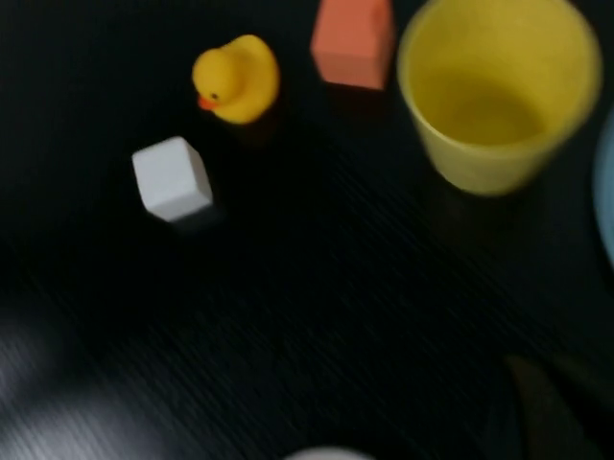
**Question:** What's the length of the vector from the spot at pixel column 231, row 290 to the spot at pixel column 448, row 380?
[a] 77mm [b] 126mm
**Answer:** [b] 126mm

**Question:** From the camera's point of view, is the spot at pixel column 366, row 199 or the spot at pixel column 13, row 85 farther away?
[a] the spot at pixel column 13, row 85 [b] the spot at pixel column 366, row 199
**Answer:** [a] the spot at pixel column 13, row 85

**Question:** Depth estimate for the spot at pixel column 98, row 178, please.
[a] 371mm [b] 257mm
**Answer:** [a] 371mm

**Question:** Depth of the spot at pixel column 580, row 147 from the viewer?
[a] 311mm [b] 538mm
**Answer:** [a] 311mm

